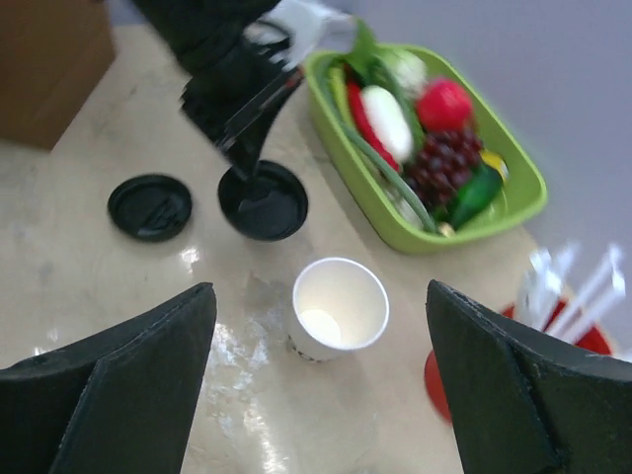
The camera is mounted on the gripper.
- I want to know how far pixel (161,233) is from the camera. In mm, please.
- 437 mm
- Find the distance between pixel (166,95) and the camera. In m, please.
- 0.566 m
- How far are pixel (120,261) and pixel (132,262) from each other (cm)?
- 1.2 cm
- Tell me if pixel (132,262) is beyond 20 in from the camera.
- no
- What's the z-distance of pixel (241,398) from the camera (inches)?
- 15.2 in
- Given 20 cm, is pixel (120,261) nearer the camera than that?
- no
